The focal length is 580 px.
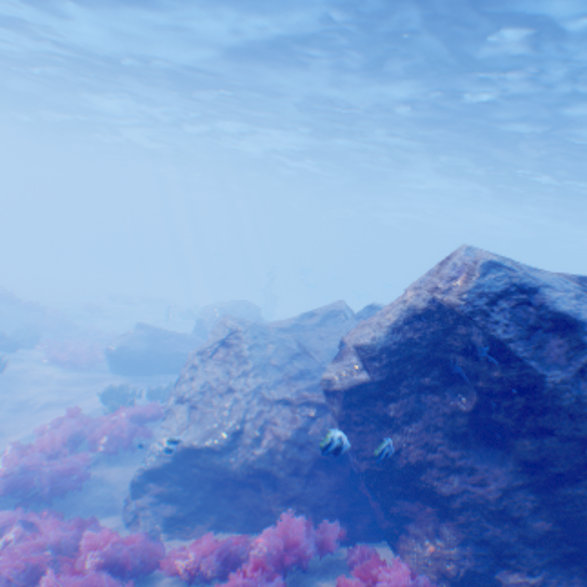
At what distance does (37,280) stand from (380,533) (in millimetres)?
51405

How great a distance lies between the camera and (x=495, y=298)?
561cm

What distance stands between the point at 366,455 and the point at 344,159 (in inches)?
1390

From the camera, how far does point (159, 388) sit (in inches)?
780

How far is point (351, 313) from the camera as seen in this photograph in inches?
607

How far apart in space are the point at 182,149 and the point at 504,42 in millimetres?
36791

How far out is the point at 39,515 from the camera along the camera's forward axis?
10.7 meters

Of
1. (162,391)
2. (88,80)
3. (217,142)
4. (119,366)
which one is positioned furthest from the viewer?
(217,142)

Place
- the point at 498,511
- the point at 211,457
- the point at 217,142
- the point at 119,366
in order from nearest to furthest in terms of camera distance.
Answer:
the point at 498,511, the point at 211,457, the point at 119,366, the point at 217,142

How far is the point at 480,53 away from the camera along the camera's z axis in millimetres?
18444

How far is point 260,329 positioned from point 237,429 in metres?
2.51

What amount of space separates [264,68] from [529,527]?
22.5m

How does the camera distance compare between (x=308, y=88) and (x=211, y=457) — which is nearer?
(x=211, y=457)

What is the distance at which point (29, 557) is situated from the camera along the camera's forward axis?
850 cm

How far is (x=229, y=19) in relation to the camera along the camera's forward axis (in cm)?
2044

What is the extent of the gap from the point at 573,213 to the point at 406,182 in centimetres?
1444

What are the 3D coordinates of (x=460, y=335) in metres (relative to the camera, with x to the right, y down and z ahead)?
(1.89, 0.47, 6.26)

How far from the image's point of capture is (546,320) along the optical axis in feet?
18.1

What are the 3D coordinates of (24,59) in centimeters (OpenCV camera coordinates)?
(-1275, -1152, 3146)

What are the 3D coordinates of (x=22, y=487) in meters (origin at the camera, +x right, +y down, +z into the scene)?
(-4.92, 3.66, 12.12)

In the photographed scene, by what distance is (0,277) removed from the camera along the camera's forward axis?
5329 centimetres

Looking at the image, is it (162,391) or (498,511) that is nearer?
(498,511)

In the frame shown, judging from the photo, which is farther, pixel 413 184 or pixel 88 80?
pixel 413 184
